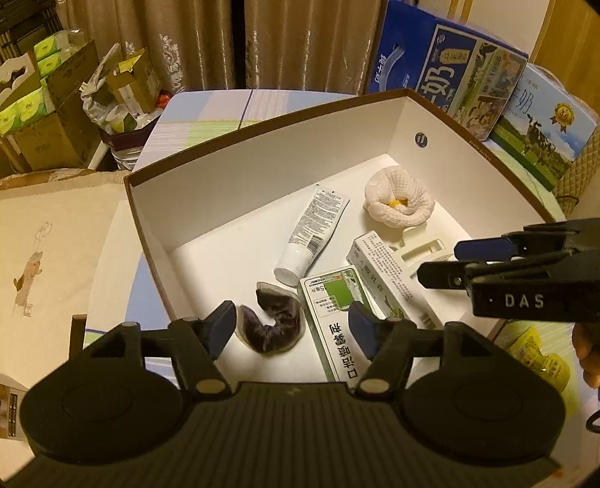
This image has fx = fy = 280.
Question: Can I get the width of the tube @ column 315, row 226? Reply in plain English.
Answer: Probably around 36 mm.

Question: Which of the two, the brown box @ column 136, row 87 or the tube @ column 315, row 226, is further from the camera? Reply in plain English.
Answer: The brown box is the farther one.

